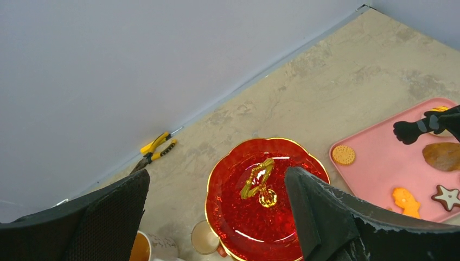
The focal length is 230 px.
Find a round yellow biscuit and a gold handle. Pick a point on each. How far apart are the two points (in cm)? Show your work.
Round yellow biscuit: at (344, 156), depth ≈ 52.1 cm
Gold handle: at (267, 196), depth ≈ 30.3 cm
Offset in the image plane ≈ 20.6 cm
Depth offset = 52.1 − 30.3 = 21.8 cm
Straight-line distance = √(offset in the image plane² + depth offset²) = √(20.6² + 21.8²) = 30.0 cm
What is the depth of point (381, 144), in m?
0.521
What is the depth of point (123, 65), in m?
0.503
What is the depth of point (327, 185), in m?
0.111
